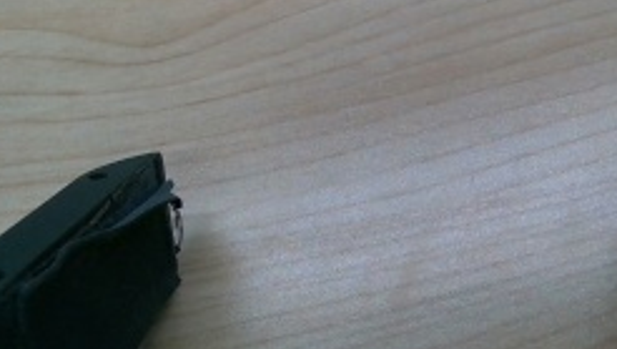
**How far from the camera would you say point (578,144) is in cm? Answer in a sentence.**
The depth at point (578,144) is 12.7 cm.

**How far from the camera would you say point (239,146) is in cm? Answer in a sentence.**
The depth at point (239,146) is 13.8 cm.

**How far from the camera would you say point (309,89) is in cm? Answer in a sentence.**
The depth at point (309,89) is 14.1 cm.

